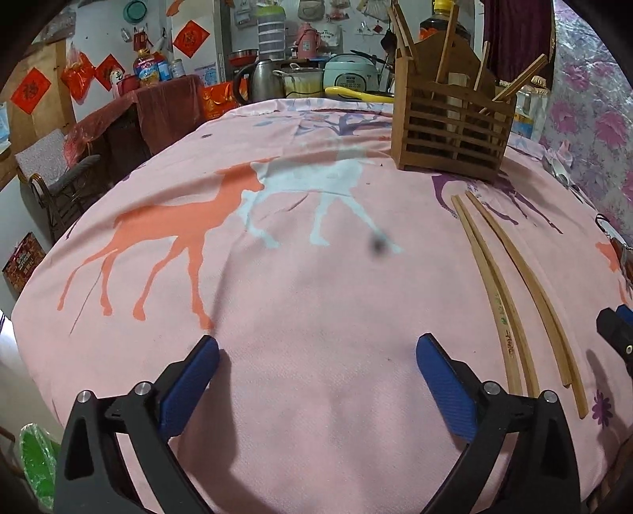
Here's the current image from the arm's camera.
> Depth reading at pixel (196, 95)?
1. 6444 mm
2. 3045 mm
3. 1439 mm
3
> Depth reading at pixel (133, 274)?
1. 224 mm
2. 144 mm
2
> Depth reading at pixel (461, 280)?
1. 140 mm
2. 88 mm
1
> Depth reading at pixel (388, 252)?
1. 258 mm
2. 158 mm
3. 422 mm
2
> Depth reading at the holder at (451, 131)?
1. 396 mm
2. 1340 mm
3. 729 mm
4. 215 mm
4
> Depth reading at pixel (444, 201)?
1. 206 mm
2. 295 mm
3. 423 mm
1
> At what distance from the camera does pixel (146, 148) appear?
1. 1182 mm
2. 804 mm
1
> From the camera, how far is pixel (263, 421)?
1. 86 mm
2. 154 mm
1
